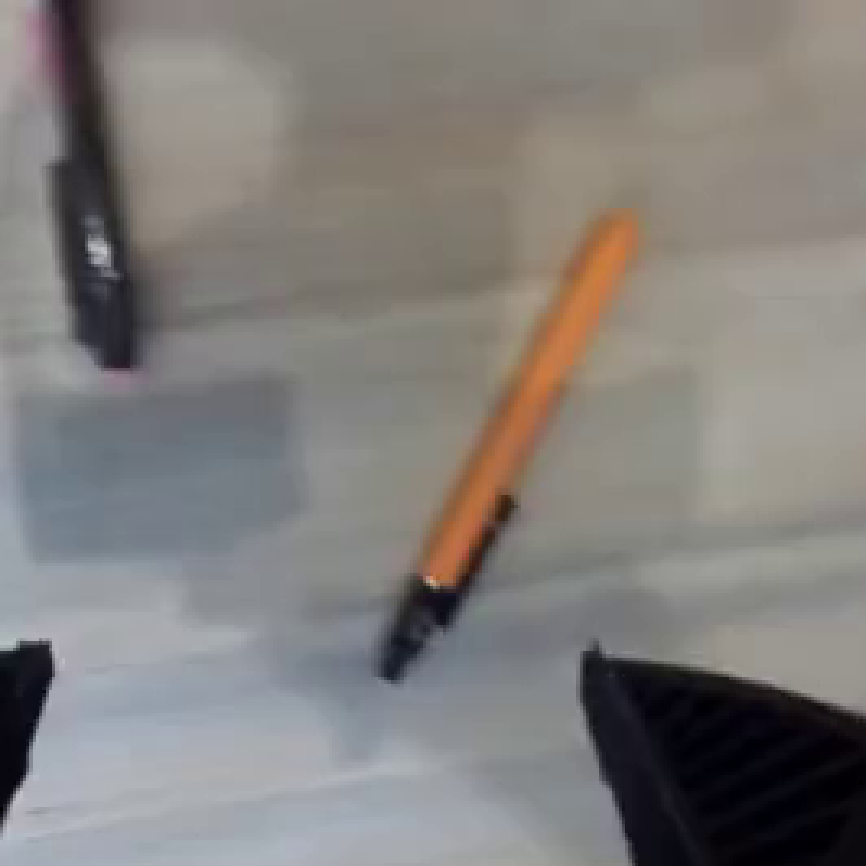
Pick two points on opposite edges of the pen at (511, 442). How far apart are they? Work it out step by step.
Physical size ≈ 14.7 cm
Endpoints: (393, 679), (626, 213)
Size in the image = √((626 − 393)² + (679 − 213)²) = 521 px
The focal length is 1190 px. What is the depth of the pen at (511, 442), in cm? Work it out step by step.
Distance = focal length × physical size / size in the image = 1190 × 14.7 / 521 = 33.6 cm
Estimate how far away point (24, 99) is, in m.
0.301
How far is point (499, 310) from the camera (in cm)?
33.1
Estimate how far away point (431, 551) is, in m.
0.347
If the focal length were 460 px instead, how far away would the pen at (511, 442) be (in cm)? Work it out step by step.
Distance = focal length × physical size / size in the image = 460 × 14.7 / 521 = 13.0 cm
